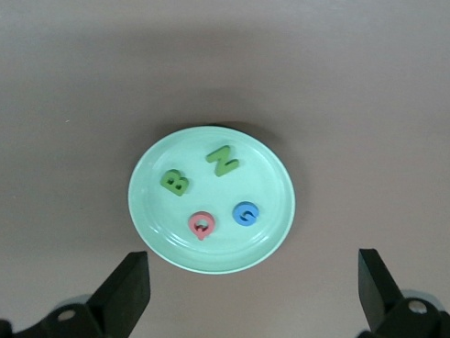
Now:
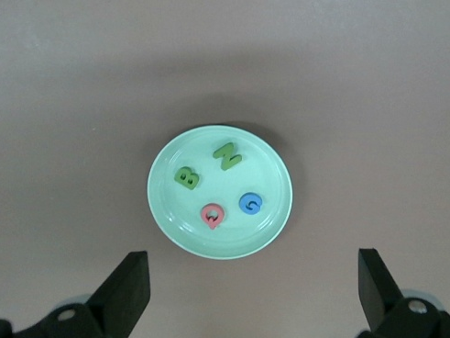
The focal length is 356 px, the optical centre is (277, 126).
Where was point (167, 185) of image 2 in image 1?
[151, 191]
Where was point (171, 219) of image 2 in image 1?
[156, 229]
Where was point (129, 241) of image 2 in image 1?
[106, 250]
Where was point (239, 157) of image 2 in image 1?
[236, 162]
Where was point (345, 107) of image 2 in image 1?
[359, 110]
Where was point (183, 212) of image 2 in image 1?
[169, 221]
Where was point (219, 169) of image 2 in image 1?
[212, 174]
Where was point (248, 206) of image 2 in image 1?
[243, 216]
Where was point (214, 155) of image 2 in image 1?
[208, 159]
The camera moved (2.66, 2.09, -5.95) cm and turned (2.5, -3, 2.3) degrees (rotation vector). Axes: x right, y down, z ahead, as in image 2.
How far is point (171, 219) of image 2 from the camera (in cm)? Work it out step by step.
Same point in image 1: (156, 229)
Lens distortion: small
Corrected for the turn = (156, 229) rotated by (-2.5, 3, -2.3) degrees = (179, 249)
Shift in y = 249 - 219 = 30 px
Pixels from centre = 249 - 126 = 123 px
Depth = (focal length * move down - pixels from centre * move ahead) / shift = (356 * 2.09 - 123 * (-5.95)) / 30 = (744.04 - (-731.85)) / 30 = 1475.89 / 30 = 49.2 cm
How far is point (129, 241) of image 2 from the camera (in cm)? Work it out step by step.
Same point in image 1: (106, 250)
Lens distortion: small
Corrected for the turn = (106, 250) rotated by (-2.5, 3, -2.3) degrees = (131, 271)
Shift in y = 271 - 241 = 30 px
Pixels from centre = 271 - 126 = 145 px
Depth = (focal length * move down - pixels from centre * move ahead) / shift = (356 * 2.09 - 145 * (-5.95)) / 30 = (744.04 - (-862.75)) / 30 = 1606.79 / 30 = 53.6 cm
